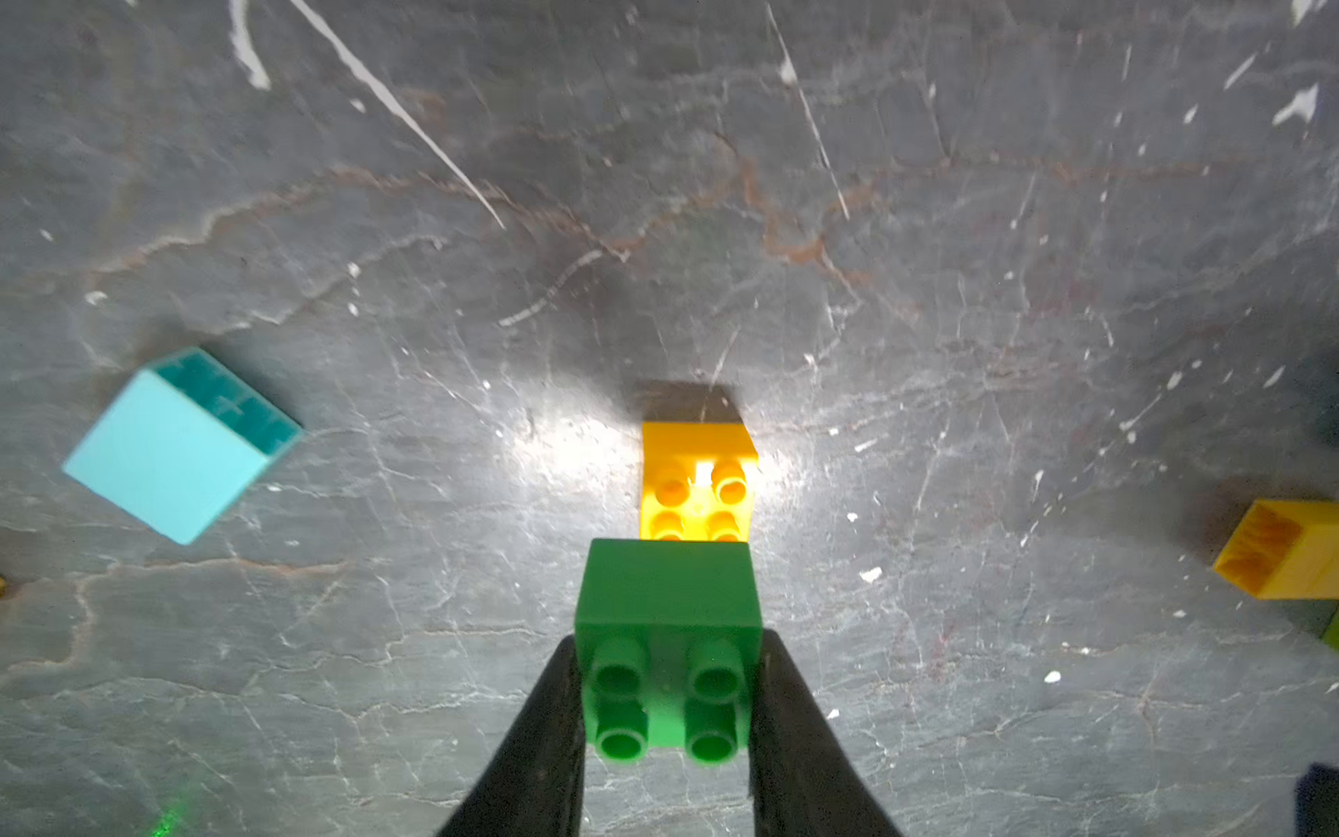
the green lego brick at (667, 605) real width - 30 millimeters.
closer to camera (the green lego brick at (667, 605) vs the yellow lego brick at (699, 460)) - The green lego brick.
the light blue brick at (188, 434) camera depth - 115 millimeters.
